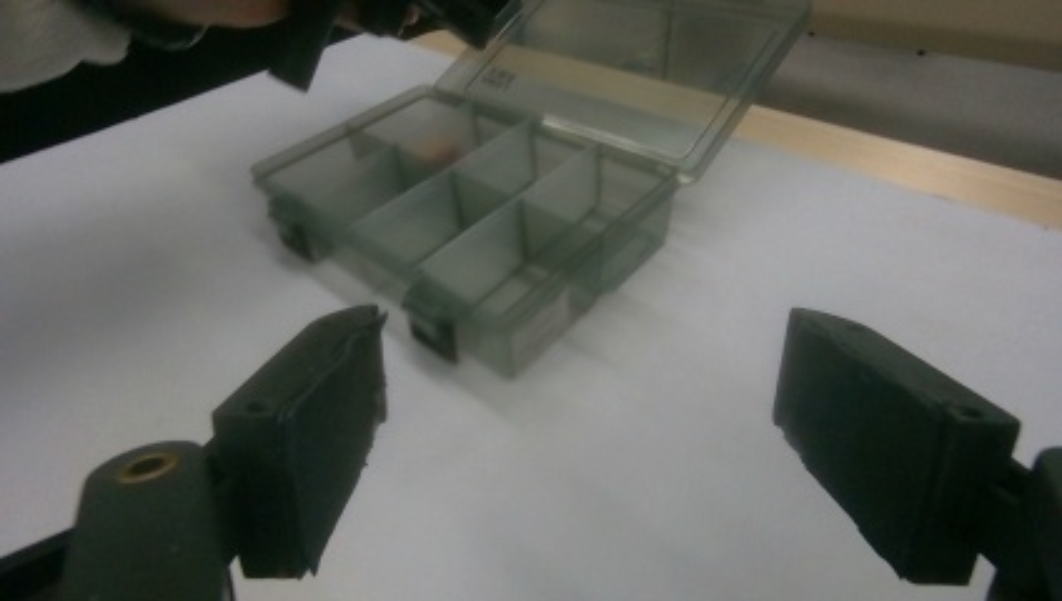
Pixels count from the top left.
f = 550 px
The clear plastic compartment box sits 269 mm from the camera.
